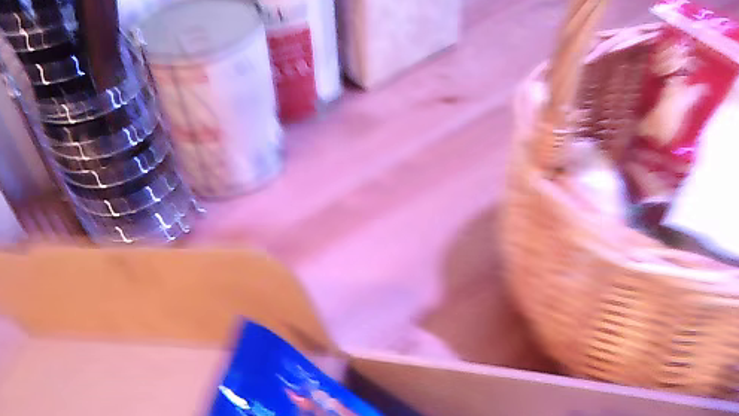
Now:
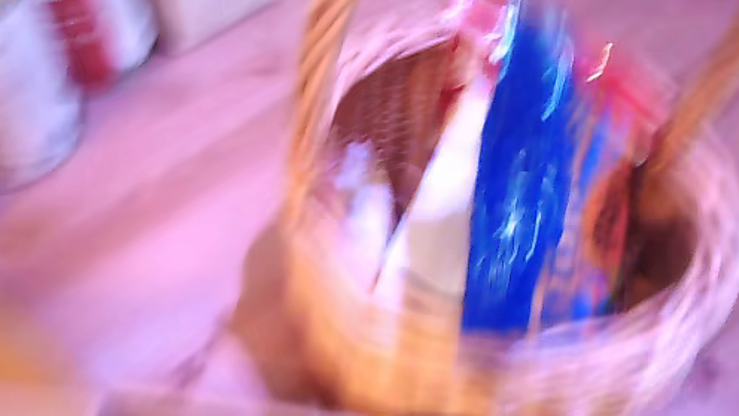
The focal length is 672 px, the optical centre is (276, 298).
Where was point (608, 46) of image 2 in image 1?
out of view
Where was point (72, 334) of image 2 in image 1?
hidden
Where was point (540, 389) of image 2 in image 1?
out of view
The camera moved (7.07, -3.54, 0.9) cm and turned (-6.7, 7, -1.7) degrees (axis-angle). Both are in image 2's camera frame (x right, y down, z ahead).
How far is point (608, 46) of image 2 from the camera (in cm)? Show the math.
Match in image 1: out of view, so can't triangulate
Estimated depth ≈ 51.7 cm
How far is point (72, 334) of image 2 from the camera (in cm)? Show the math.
Match in image 1: hidden, so can't triangulate
Estimated depth ≈ 40.4 cm
